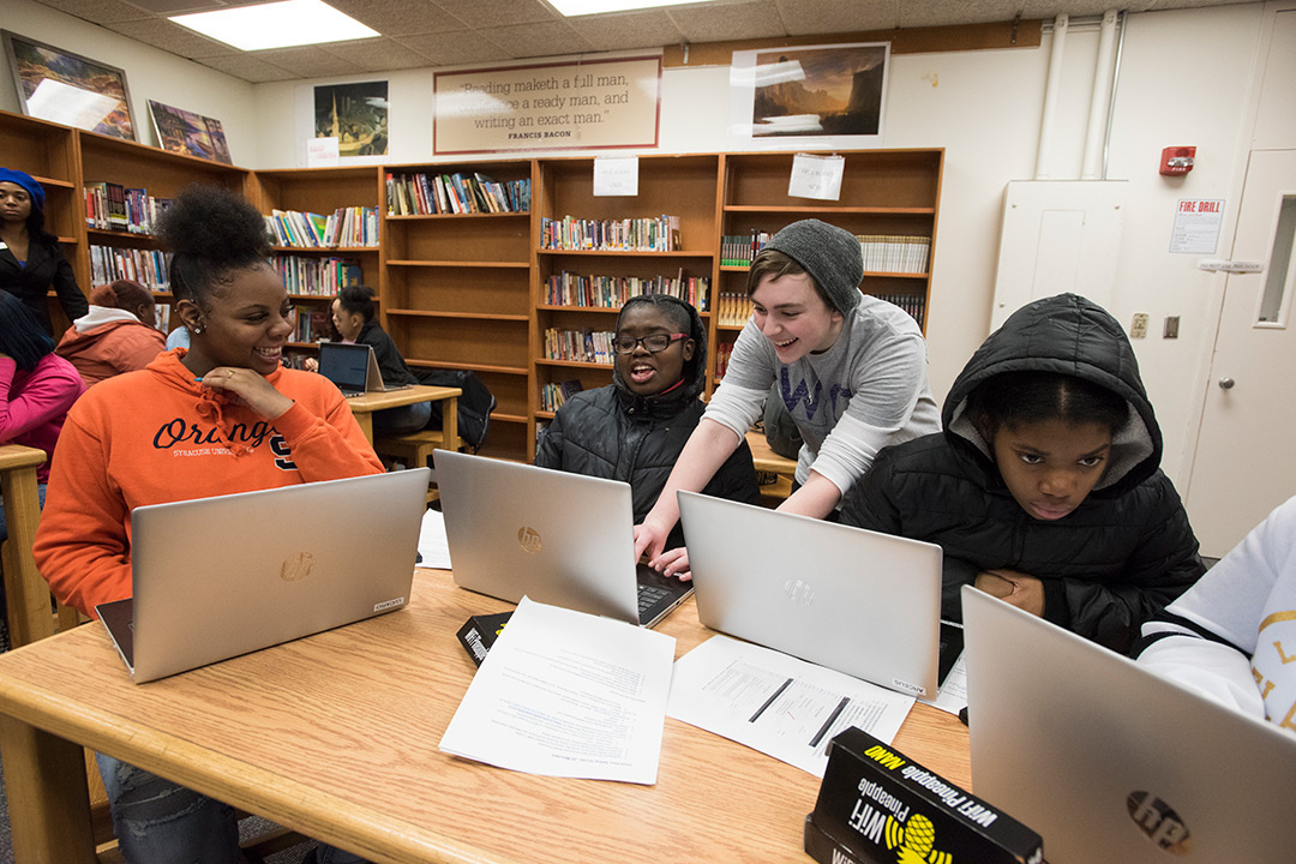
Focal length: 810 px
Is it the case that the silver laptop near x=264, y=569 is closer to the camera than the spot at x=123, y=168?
Yes.
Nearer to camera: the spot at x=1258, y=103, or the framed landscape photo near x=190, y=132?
The spot at x=1258, y=103.
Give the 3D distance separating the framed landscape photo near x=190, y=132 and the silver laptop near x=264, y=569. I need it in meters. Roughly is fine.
Approximately 3.9m.
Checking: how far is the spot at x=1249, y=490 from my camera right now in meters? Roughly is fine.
Approximately 3.0m.
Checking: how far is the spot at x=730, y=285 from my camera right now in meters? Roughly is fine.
Approximately 3.5m.
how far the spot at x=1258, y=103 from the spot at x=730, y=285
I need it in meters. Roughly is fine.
Approximately 2.0m.
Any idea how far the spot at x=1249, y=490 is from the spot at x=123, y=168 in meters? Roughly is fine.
Approximately 4.9m.
